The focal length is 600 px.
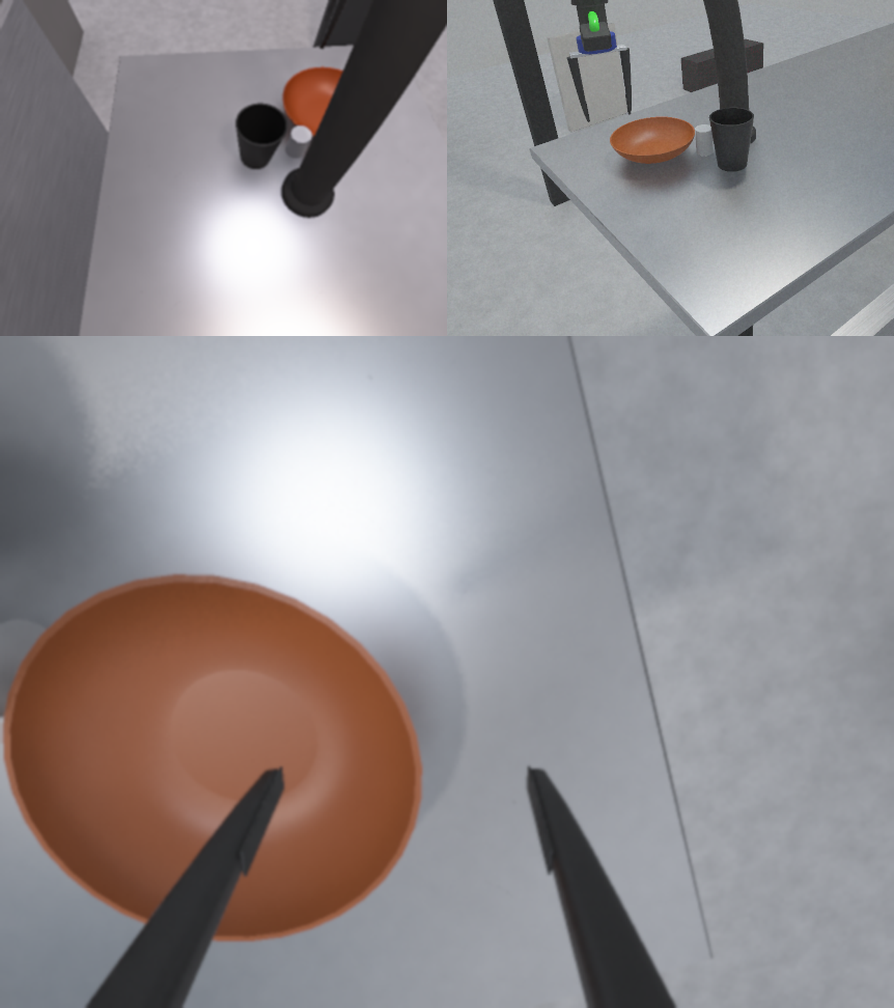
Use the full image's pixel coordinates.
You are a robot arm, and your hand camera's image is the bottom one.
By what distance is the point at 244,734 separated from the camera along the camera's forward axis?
0.30 metres

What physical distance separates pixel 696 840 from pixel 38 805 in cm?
137.0

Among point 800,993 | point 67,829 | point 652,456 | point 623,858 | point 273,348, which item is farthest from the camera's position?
point 800,993

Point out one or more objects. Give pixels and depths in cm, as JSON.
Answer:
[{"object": "bowl", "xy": [194, 731], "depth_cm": 29.7}]

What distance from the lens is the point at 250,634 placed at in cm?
27.7

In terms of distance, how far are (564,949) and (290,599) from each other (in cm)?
26.3

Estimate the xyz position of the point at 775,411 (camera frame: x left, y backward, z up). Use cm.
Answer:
(-58.4, -106.3, 46.6)

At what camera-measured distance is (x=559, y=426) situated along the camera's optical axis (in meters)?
0.26

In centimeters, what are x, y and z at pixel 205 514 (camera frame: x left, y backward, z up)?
(10.8, -26.6, 7.1)

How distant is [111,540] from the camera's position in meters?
0.27

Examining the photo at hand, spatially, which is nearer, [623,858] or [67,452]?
[67,452]

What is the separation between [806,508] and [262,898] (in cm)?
120.2

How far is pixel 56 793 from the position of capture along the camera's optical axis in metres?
0.28

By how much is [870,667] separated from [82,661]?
1.42 m

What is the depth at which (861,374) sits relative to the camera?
104.7 centimetres

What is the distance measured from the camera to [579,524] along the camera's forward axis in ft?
0.89

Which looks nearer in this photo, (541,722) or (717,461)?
(541,722)

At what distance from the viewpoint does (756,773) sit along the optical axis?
4.300ft
